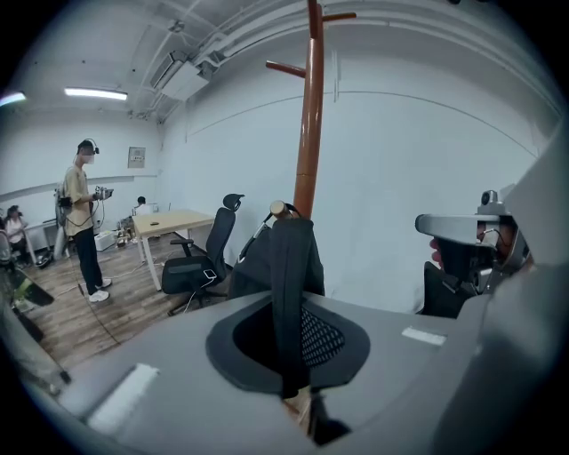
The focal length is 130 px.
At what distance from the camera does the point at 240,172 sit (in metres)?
1.447

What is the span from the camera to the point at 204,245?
6.894 feet

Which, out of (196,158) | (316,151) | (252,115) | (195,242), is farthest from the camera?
(195,242)

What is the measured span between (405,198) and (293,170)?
0.959m

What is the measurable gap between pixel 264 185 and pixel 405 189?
1253 millimetres

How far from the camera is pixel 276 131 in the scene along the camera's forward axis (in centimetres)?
116.7

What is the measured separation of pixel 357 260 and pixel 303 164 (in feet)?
3.671

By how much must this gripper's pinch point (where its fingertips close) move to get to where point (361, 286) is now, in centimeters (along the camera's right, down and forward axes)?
(68.7, 49.5, 95.1)

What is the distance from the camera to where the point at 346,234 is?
3.472 feet

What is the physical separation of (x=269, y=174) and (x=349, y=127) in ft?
2.754

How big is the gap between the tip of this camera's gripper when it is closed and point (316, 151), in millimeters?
180

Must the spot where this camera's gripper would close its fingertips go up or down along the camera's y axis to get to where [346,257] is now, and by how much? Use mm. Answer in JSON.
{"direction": "down", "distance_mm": 216}

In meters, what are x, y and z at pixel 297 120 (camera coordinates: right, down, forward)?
(0.118, -0.988, 1.057)

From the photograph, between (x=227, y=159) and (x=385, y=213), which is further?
(x=227, y=159)

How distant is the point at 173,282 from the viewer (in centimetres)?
83.1

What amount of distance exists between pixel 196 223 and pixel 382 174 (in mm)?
1968

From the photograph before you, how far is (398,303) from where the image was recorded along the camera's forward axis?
91.6 centimetres

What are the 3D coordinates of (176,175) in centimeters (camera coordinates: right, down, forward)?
(-222.5, -104.7, 222.6)

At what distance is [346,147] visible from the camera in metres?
0.934

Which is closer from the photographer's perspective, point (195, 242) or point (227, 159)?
point (227, 159)

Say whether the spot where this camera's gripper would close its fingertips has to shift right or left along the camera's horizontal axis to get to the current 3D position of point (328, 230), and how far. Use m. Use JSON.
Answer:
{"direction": "right", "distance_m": 0.369}

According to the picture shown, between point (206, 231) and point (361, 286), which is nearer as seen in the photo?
point (361, 286)

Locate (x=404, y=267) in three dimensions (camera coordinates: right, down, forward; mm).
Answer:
(999, 340, 870)

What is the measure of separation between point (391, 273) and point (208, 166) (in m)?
2.497

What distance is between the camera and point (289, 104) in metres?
1.052

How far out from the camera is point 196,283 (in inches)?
34.39

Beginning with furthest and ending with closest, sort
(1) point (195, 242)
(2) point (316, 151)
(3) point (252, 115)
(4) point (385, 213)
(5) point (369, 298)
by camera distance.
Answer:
(1) point (195, 242)
(3) point (252, 115)
(5) point (369, 298)
(4) point (385, 213)
(2) point (316, 151)
